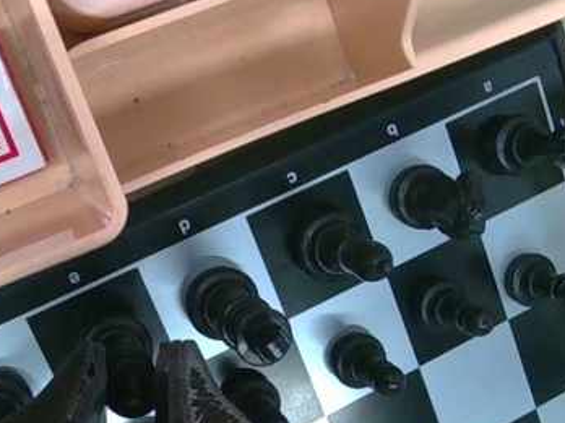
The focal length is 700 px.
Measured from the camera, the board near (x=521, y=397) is 8.8 inches away.
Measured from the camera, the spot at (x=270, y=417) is 7.3 inches away.
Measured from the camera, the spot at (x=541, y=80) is 8.4 inches away.
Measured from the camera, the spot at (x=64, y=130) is 5.5 inches away.
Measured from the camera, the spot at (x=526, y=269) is 8.3 inches away.
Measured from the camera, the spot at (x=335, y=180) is 7.7 inches away.
